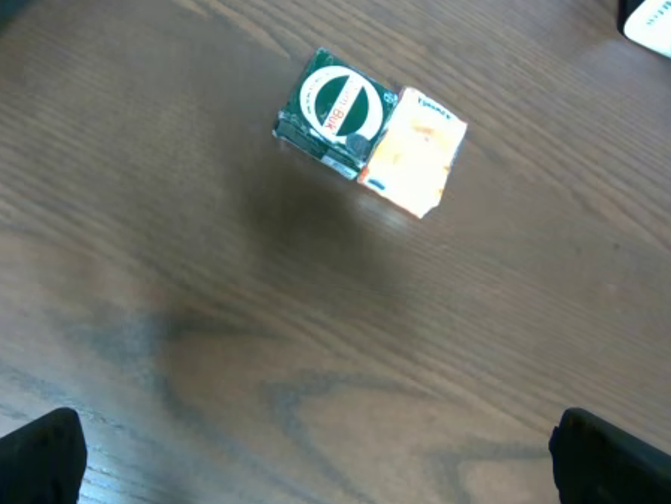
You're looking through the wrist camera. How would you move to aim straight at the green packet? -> Right: 1.4 centimeters, up: 2.6 centimeters
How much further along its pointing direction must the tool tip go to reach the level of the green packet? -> 24.8 centimeters
